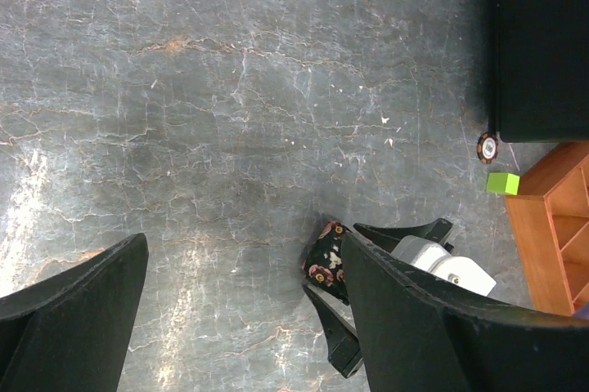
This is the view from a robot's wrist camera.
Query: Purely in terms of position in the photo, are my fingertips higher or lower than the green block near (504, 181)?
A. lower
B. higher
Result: A. lower
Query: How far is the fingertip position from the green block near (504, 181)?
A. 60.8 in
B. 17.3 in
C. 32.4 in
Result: B. 17.3 in
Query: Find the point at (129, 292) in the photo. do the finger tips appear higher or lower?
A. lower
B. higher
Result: B. higher
